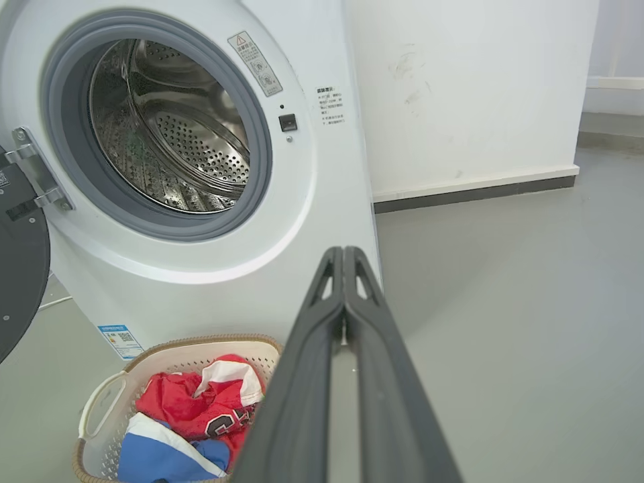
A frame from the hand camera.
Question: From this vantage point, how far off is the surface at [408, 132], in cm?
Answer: Somewhere near 101.1 cm.

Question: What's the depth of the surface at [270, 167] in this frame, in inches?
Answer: Somewhere near 19.8 in.

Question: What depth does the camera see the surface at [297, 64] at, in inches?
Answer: About 15.8 in.

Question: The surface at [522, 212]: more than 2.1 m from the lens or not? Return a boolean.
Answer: false

